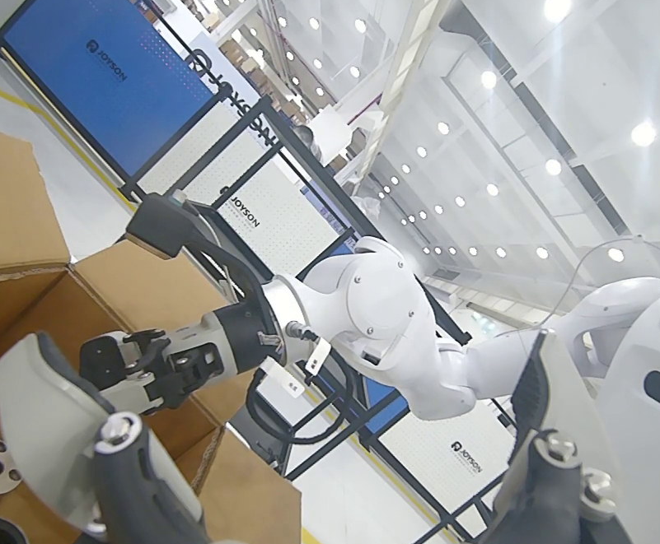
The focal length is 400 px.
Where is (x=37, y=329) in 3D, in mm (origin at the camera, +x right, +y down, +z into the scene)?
(-290, 56, 387)

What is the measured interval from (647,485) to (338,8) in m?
7.38

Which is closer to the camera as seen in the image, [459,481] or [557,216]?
[459,481]

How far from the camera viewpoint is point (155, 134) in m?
3.04

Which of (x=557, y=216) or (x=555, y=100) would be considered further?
(x=557, y=216)

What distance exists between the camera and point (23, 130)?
2414 mm

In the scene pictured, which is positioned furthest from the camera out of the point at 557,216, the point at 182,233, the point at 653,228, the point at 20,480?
the point at 557,216

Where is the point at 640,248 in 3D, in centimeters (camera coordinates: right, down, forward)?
(428.7, -35.4, 523.1)

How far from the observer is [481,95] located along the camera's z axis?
6042mm

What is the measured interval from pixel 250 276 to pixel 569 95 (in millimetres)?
6056

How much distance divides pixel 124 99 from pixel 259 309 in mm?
3292

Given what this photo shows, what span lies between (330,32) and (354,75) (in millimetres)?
718

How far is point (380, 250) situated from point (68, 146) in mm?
3213

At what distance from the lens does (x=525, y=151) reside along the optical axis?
6.03 meters

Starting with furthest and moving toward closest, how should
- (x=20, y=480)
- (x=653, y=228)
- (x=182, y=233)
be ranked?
(x=653, y=228) > (x=20, y=480) > (x=182, y=233)

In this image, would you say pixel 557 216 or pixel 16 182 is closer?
pixel 16 182

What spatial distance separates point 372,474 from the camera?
290.5 centimetres

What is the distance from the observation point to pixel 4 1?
279.3 cm

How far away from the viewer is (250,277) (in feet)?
1.00

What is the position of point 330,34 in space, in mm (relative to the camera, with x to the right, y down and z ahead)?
(4, -3735, 6596)

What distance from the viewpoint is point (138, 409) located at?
244 millimetres

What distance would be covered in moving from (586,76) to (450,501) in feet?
16.47

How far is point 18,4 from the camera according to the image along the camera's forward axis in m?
2.90
